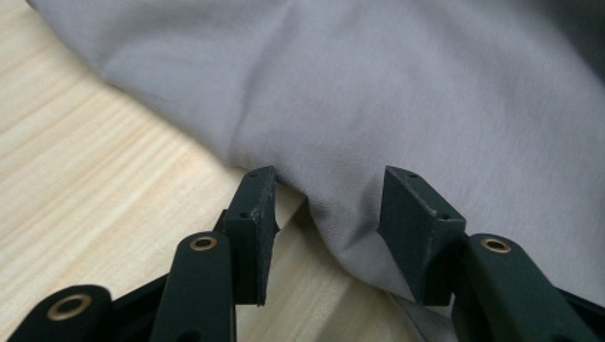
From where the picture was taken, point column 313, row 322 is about 4.0 in away.
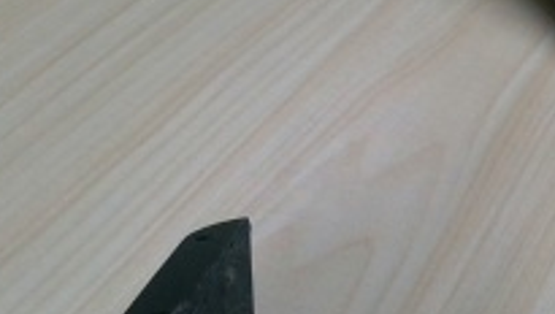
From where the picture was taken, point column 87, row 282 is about 6.8 in away.
